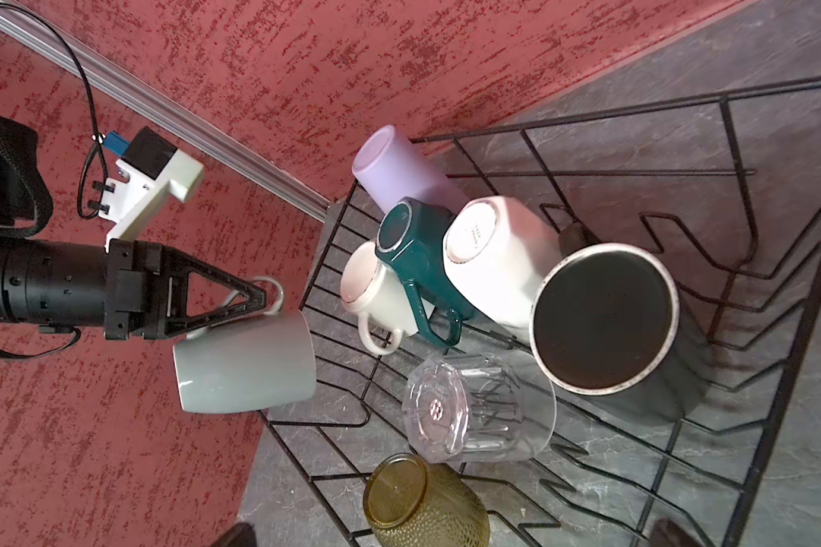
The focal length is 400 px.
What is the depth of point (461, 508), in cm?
27.4
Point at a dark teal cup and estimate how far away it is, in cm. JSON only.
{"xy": [414, 225], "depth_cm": 33.3}
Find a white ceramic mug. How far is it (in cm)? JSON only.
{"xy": [245, 363], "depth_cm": 32.9}
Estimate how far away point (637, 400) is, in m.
0.21
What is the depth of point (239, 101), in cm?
63.1
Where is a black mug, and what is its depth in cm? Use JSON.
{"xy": [621, 346], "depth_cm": 20.2}
